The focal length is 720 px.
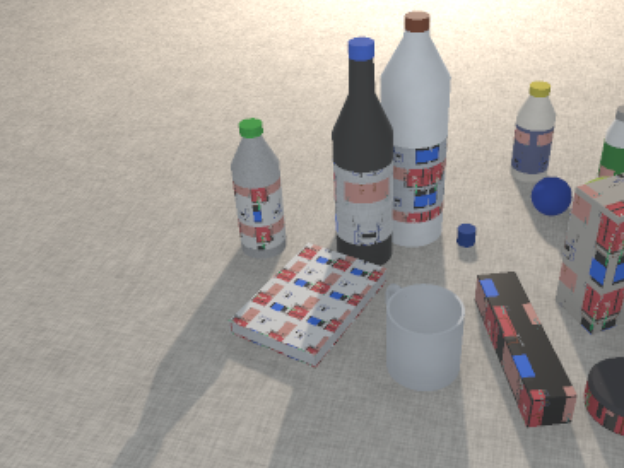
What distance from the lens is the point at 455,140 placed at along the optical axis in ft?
4.061

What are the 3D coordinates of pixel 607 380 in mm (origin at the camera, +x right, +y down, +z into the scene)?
(305, 150, 737)

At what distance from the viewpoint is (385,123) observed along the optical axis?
86.4 centimetres

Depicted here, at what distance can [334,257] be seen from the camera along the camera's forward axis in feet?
3.133

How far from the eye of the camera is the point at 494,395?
0.774 m

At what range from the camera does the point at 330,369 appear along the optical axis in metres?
0.819

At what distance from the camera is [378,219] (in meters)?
0.921

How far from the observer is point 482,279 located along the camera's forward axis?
0.867 meters

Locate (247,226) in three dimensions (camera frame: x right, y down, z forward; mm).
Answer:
(-86, -10, 969)

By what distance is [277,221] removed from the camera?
0.972 meters

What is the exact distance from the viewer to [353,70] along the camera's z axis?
2.721ft

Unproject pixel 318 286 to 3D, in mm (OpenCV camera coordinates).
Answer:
(9, 65, 908)
